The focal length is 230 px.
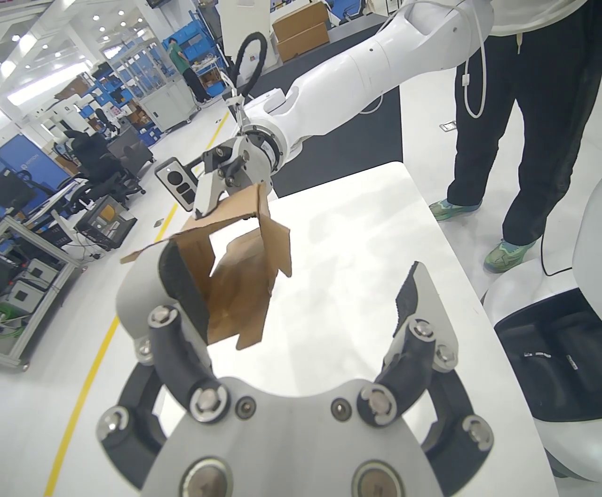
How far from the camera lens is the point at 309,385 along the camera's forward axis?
36.1 cm

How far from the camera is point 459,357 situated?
30.5 centimetres

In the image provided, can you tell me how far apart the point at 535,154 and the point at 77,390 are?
2751 millimetres

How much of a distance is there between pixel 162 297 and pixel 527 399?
89.6 cm

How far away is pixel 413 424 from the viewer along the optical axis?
283 mm

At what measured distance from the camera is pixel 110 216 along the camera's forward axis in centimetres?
252.5

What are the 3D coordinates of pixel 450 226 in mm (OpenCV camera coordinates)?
(840, -134, 1176)

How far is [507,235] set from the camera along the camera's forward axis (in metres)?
0.908

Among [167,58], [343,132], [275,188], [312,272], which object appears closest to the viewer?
[312,272]

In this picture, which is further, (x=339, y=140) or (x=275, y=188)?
(x=275, y=188)

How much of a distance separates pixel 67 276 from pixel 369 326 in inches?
128.39

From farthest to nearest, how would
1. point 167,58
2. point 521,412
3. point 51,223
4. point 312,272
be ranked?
1. point 167,58
2. point 51,223
3. point 312,272
4. point 521,412

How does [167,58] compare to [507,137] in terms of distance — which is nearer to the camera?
[507,137]

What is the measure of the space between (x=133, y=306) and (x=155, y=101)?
657.2 centimetres

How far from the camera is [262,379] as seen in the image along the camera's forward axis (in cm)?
39.7

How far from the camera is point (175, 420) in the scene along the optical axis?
40.7 cm

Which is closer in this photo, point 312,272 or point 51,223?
point 312,272

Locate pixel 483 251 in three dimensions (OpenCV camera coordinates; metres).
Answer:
(0.902, -0.001, 1.031)

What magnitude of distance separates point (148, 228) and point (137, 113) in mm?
4932

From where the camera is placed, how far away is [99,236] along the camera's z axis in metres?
2.364

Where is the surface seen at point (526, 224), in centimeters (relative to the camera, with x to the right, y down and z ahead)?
(91.5, -10.6, 82.1)

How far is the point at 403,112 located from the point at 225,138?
8.276 feet

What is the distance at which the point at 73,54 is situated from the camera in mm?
4923
